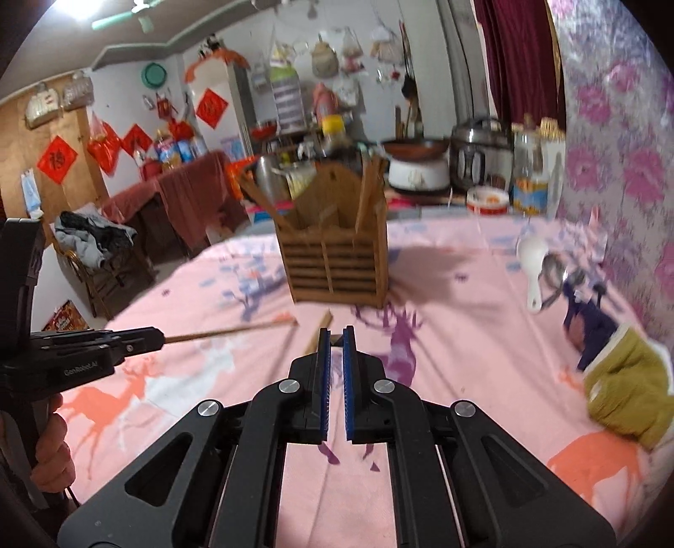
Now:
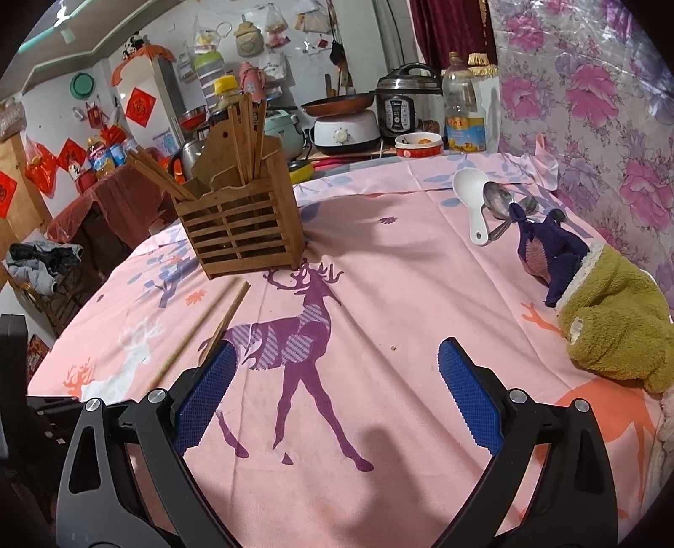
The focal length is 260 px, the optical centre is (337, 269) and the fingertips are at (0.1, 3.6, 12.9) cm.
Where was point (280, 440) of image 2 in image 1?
[370, 452]
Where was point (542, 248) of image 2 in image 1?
[582, 323]
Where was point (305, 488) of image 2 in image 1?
[386, 489]
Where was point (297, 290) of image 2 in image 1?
[385, 330]
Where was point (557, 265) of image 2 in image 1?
[591, 338]
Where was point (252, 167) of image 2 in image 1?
[363, 217]
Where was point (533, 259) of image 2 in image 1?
[575, 331]
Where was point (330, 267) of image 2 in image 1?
[414, 314]
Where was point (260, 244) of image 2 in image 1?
[354, 283]
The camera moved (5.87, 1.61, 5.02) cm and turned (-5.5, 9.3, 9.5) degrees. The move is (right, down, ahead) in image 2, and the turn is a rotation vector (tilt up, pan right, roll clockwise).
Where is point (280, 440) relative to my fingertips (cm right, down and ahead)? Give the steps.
Match in image 1: (370, 452)
Lens distortion: too large to triangulate
Depth ~ 14.4 cm
Right of the camera ~ -3.8 cm
Down from the camera ~ 11.5 cm
From the fingertips = (right, down, depth) - fingertips = (-3.8, 11.5, 14.4) - (0.1, 3.6, 12.9) = (-3.9, 7.9, 1.5) cm
Would closing now pinch that exact spot? no
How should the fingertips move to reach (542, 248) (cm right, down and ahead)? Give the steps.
Match in image 1: (582, 323)
Lens distortion: too large to triangulate
Depth ~ 17.7 cm
Right of the camera ~ 18.1 cm
Down from the camera ~ -1.9 cm
From the fingertips = (right, down, depth) - fingertips = (18.1, -1.9, 17.7) - (0.1, 3.6, 12.9) = (18.0, -5.5, 4.8) cm
Would closing now pinch that exact spot? no
